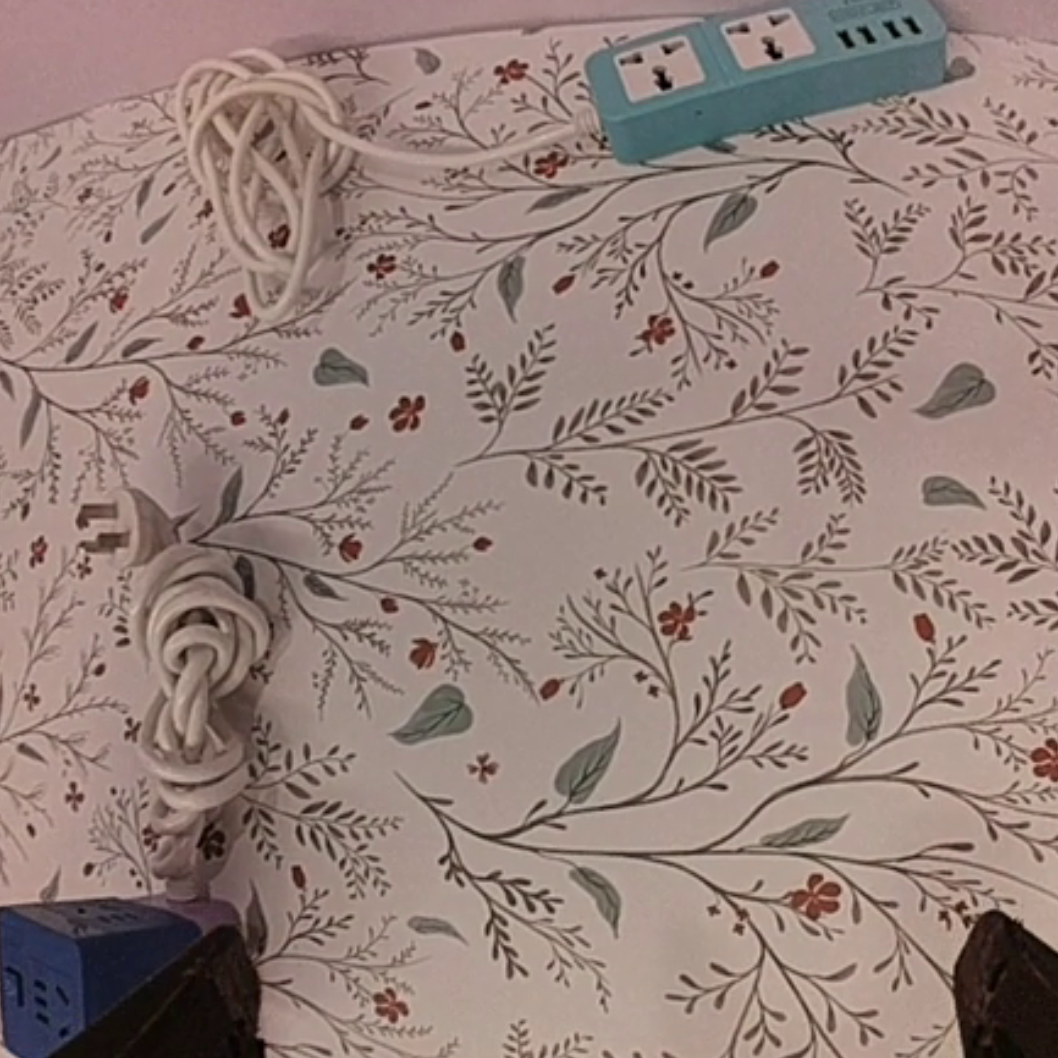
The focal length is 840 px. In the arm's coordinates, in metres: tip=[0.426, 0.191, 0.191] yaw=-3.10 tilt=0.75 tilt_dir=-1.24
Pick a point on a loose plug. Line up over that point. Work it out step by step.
Loose plug: at (147, 526)
Going straight down, the gripper lands at: (747, 850)
Error right in the picture ≈ -0.229 m
Error up in the picture ≈ 0.124 m
Picture right, in the arm's axes = (cos(yaw), sin(yaw)) = (cos(-3.10), sin(-3.10)) = (-0.999, -0.042)
Picture up, in the arm's axes = (-sin(yaw), cos(yaw)) = (0.042, -0.999)
Move = error right * picture right + error up * picture up = -0.229 * (-0.999, -0.042) + 0.124 * (0.042, -0.999) = (0.234, -0.114) m
New position = tip + move = (0.426, 0.191) + (0.234, -0.114) = (0.660, 0.077) m
Length of the move = sqrt(0.234^2 + (-0.114)^2) = 0.260 m
Lined up before the move (within 0.02 m)? 0.260 >= 0.02, so no
